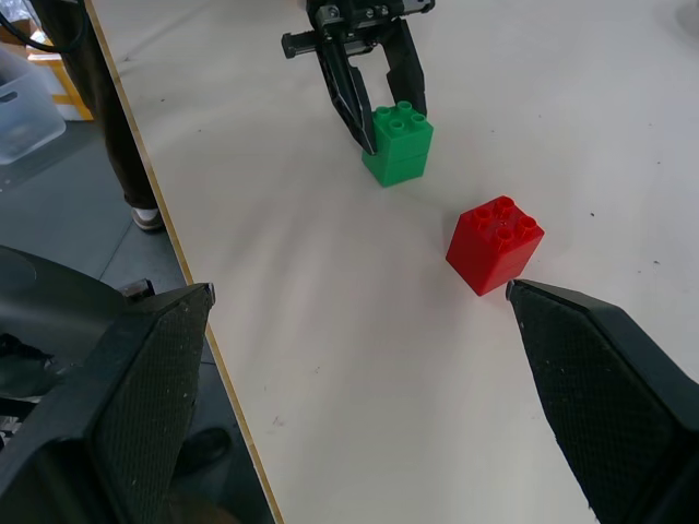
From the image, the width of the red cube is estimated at 4.6 cm.
